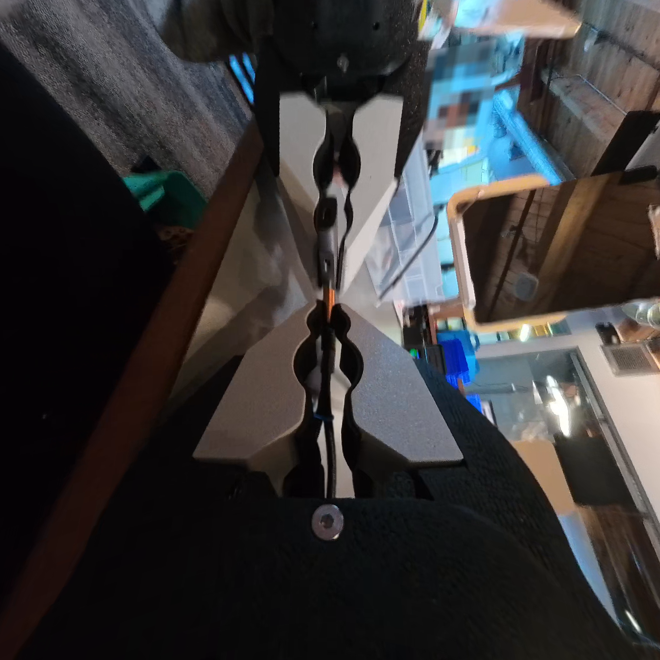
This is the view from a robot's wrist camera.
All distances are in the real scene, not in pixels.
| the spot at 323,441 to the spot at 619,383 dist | 181.0 in |
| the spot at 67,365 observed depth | 5.9 in |
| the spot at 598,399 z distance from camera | 131.0 in |
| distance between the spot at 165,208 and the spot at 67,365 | 24.2 in |
